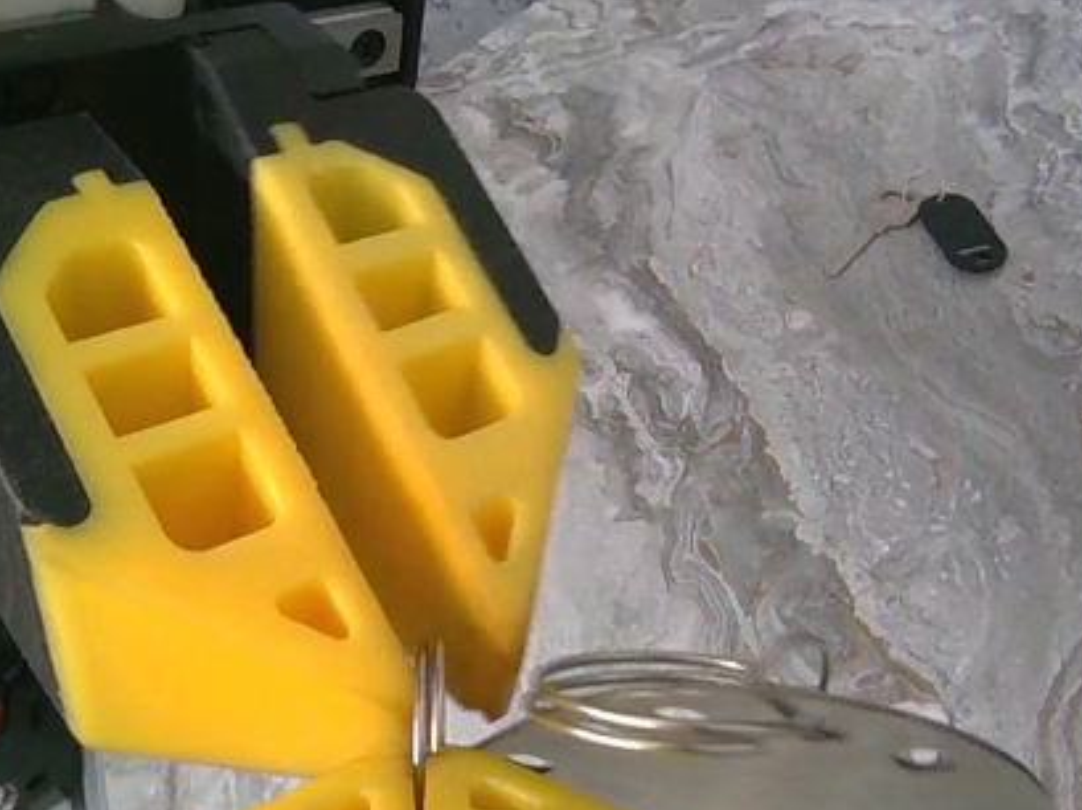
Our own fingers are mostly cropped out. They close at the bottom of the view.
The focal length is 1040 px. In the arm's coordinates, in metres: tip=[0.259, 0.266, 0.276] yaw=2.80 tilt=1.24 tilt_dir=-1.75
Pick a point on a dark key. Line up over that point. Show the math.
Dark key: at (951, 215)
Where the gripper would land: (417, 805)
Offset right in the image ≈ 0.137 m
Offset up in the image ≈ 0.313 m
Image right, in the arm's axes = (cos(yaw), sin(yaw)) = (cos(2.80), sin(2.80)) = (-0.942, 0.335)
Image up, in the arm's axes = (-sin(yaw), cos(yaw)) = (-0.335, -0.942)
Move = offset right · image right + offset up · image up = 0.137 · (-0.942, 0.335) + 0.313 · (-0.335, -0.942) = (-0.234, -0.249) m
Target = tip + move = (0.259, 0.266) + (-0.234, -0.249) = (0.025, 0.017) m
Length of the move = √((-0.234)² + (-0.249)²) = 0.342 m
Lined up before moving (within 0.02 m)? 0.342 ≥ 0.02, so no
